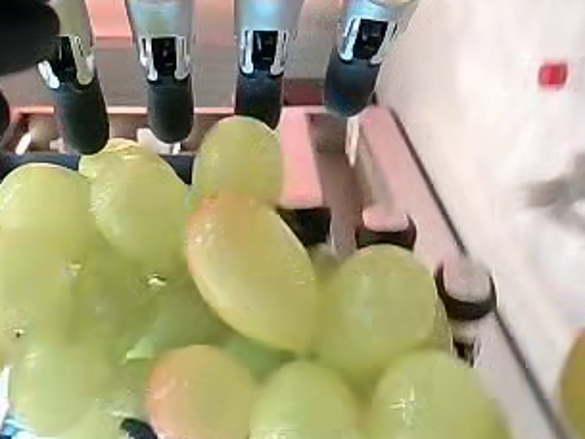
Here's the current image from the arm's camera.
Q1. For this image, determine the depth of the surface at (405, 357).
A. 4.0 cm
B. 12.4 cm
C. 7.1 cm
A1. B. 12.4 cm

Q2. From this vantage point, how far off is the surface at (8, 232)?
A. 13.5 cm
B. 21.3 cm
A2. A. 13.5 cm

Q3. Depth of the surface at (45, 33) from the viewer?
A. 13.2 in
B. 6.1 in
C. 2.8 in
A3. C. 2.8 in

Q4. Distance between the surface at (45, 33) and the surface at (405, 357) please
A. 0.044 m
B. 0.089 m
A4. B. 0.089 m

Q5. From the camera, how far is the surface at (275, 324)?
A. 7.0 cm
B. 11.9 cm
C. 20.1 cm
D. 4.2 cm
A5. B. 11.9 cm

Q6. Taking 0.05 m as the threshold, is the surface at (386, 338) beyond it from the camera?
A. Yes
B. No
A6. A. Yes

